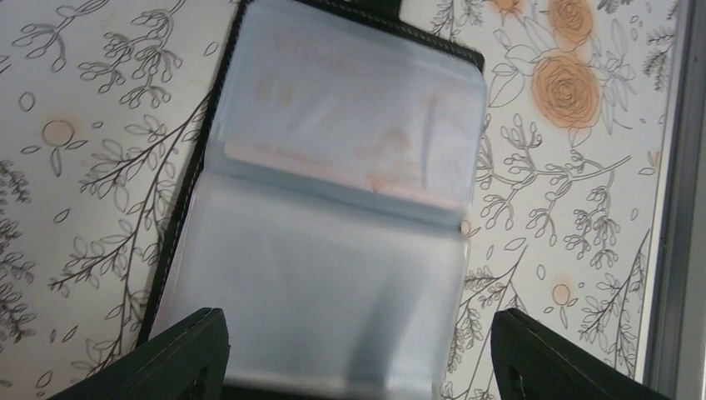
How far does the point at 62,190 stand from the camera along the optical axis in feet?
0.382

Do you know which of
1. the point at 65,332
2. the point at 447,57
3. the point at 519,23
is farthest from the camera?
the point at 519,23

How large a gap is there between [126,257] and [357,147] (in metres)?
0.087

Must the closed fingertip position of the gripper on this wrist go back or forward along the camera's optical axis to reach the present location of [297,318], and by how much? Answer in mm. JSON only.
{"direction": "forward", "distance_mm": 33}

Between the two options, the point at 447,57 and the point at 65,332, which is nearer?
the point at 65,332

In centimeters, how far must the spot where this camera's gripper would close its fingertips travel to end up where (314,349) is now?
4.2

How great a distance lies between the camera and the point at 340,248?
0.131m

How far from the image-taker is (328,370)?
5.07 inches

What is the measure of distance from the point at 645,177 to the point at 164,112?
0.720 feet

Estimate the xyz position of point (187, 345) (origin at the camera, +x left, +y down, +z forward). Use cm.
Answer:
(3.5, 3.1, 7.5)

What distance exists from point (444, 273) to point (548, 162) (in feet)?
0.245

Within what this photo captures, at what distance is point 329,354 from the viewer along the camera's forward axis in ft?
0.425

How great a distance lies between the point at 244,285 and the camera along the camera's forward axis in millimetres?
125

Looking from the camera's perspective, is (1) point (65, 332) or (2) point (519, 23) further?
(2) point (519, 23)

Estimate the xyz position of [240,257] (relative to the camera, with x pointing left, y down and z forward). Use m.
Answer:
(0.040, 0.021, 0.126)

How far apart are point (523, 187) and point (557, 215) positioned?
21 mm

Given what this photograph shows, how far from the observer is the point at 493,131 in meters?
0.160

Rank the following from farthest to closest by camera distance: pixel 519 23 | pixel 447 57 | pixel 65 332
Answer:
pixel 519 23
pixel 447 57
pixel 65 332

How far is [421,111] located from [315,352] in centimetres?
9.7

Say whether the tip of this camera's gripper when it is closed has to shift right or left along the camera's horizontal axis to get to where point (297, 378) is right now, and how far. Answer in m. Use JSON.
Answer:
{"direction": "left", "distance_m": 0.022}

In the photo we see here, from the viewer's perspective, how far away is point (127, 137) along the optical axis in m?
0.123

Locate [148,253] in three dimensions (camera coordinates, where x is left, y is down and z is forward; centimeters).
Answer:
(6.9, 1.8, 12.0)

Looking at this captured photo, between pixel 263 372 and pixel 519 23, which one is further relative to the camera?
pixel 519 23

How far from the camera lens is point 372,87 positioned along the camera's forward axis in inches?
5.23

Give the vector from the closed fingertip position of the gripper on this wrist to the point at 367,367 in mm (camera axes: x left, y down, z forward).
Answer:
(-3, 28, 37)

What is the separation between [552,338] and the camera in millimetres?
74
